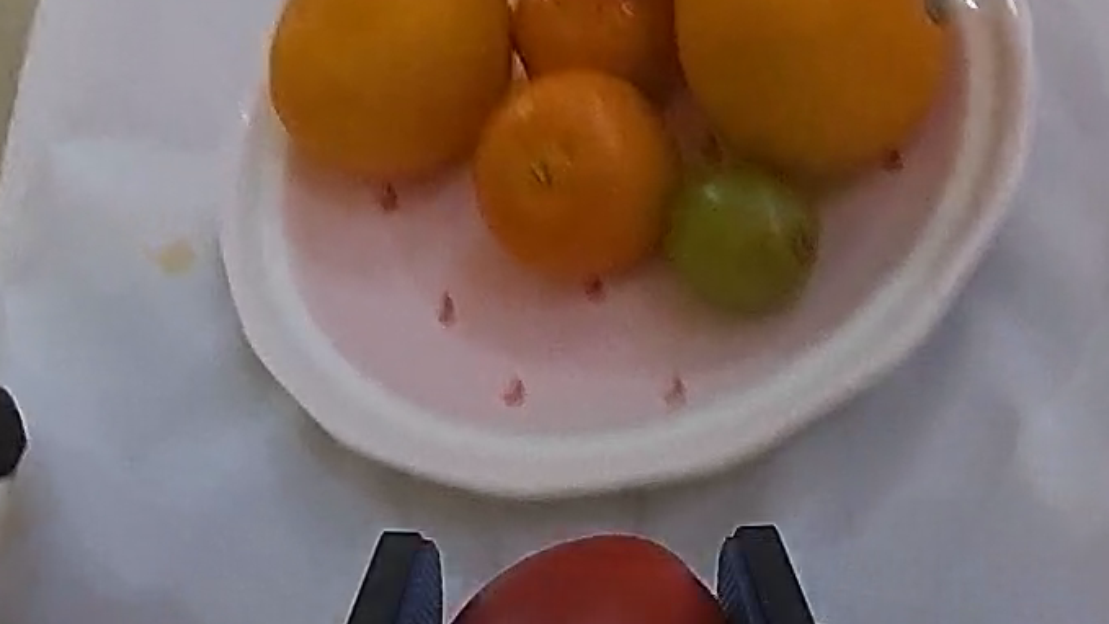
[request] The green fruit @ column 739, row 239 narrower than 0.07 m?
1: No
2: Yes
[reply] 2
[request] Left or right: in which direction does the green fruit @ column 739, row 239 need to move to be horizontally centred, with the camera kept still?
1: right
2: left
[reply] 2
